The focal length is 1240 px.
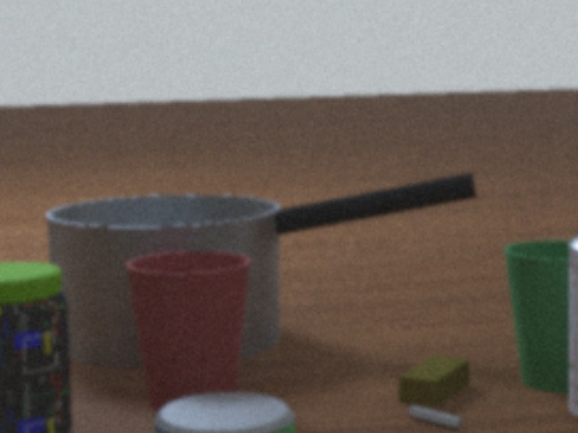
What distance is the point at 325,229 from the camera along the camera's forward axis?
1687mm

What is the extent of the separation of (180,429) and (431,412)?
192mm

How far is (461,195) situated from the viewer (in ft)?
3.349

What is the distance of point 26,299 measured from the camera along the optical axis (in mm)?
779

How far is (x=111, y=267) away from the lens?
0.982 metres

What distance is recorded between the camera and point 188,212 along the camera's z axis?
1166 millimetres

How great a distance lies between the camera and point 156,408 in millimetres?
880

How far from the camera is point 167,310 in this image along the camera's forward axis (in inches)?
33.50

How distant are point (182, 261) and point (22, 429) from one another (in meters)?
0.194

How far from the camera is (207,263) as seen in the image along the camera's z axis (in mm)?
925

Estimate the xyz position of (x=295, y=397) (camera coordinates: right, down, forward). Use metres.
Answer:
(0.005, 0.131, 0.906)

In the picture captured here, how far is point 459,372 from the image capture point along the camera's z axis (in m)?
0.912

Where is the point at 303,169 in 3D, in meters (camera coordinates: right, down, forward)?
(0.029, -0.093, 2.451)

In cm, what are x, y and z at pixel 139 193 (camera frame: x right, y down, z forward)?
(-25.7, -4.0, 213.1)
